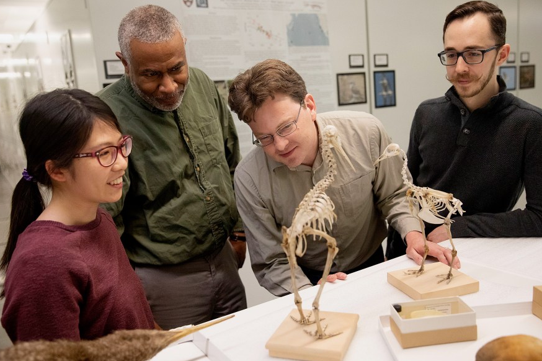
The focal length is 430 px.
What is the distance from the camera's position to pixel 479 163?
2394 millimetres

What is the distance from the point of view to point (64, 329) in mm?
1327

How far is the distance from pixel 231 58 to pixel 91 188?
269cm

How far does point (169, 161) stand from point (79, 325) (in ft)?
3.42

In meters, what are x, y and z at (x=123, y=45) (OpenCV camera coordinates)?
(-0.72, -0.65, 2.10)

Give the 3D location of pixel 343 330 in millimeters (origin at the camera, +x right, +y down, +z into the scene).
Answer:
(239, 491, 1394)

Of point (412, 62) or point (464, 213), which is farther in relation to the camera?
point (412, 62)

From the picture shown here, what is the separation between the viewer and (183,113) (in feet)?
8.02

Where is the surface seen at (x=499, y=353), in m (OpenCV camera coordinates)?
(0.57, 0.43, 1.06)

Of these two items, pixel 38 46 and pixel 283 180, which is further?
pixel 38 46

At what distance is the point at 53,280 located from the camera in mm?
1330

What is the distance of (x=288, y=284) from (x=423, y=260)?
60 centimetres

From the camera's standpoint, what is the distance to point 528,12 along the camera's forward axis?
21.5ft

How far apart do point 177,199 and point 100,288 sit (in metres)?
0.90

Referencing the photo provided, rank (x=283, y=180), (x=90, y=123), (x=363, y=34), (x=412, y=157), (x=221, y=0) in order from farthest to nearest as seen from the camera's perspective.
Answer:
(x=363, y=34), (x=221, y=0), (x=412, y=157), (x=283, y=180), (x=90, y=123)

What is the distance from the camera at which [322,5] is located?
14.7 ft

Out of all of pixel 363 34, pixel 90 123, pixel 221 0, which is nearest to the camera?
pixel 90 123

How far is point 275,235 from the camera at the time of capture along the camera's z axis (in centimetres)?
210

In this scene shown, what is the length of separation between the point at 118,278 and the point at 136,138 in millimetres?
871

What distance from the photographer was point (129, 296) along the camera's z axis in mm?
1657

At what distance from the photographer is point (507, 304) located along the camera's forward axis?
1466mm

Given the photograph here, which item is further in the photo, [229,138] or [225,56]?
[225,56]

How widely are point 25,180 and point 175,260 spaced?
97cm
